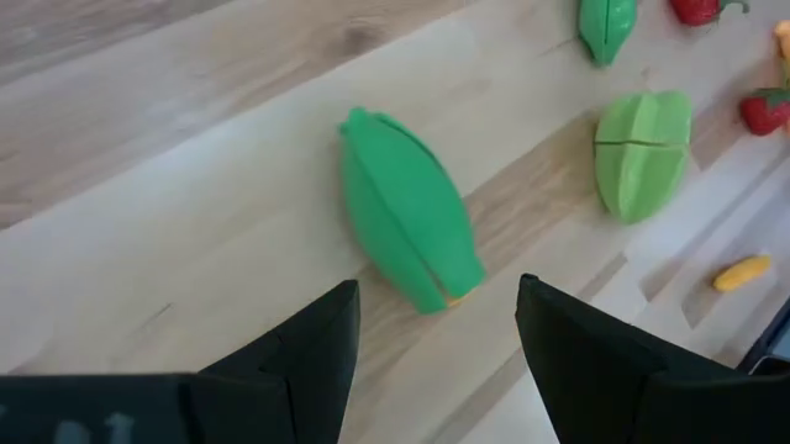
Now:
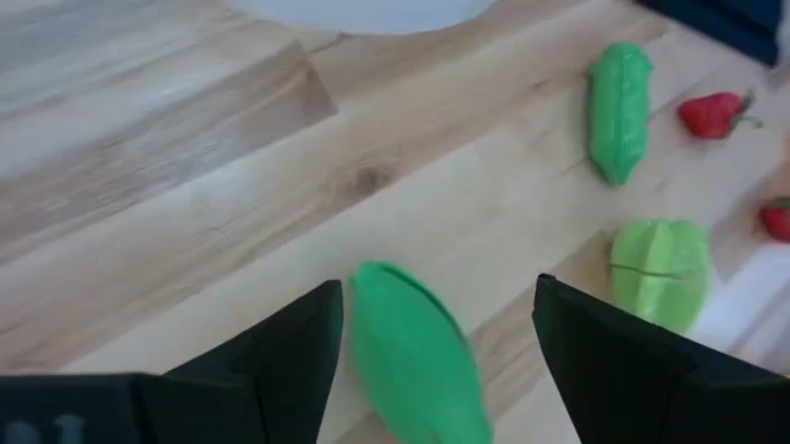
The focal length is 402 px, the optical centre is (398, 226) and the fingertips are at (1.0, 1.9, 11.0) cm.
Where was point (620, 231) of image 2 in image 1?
[605, 110]
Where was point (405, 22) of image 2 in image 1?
out of view
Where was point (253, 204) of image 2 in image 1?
[238, 54]
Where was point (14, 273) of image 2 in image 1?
out of view
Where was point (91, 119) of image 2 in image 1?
out of view
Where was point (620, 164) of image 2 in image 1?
[607, 41]
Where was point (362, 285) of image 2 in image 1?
[355, 134]
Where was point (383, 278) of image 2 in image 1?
[377, 127]
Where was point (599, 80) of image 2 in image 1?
out of view
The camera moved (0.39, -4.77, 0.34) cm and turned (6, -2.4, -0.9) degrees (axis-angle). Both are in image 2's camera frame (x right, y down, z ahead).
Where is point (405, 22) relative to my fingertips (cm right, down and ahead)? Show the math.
Match in image 1: out of view, so can't triangulate
Depth by eye ≈ 17.4 cm
Right of the camera = (x − centre x) × depth / focal length = (405 − 398) × 17.4 / 402 = 0.3 cm
Down from the camera = (y − centre y) × depth / focal length = (22 − 226) × 17.4 / 402 = -8.8 cm
From the fingertips = (right, down, depth) − fingertips = (0.3, -8.8, 17.4) − (1.0, 1.9, 11.0) = (-0.7, -10.7, 6.4) cm
Between the fingers? no
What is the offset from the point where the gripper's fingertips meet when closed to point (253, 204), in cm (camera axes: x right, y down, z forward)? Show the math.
Match in image 1: (238, 54)
Lens distortion: small
With the camera's turn undone = (238, 54) rotated by (-6, 2.4, 0.9) degrees = (265, 102)
Disparity in y = 102 − 204 = -102 px
Pixels from centre = 102 − 226 = -124 px
Depth = (focal length × move down − pixels from centre × move ahead) / disparity = (402 × (-4.77) − (-124) × 0.34) / (-102) = (-1917.54 − (-42.16)) / (-102) = -1875.38 / (-102) = 18.4 cm
Right of the camera = (x − centre x) × depth / focal length = (253 − 398) × 18.4 / 402 = -6.6 cm
Down from the camera = (y − centre y) × depth / focal length = (204 − 226) × 18.4 / 402 = -1.0 cm
From the fingertips = (right, down, depth) − fingertips = (-6.6, -1.0, 18.4) − (1.0, 1.9, 11.0) = (-7.6, -2.9, 7.4) cm
Between the fingers? no
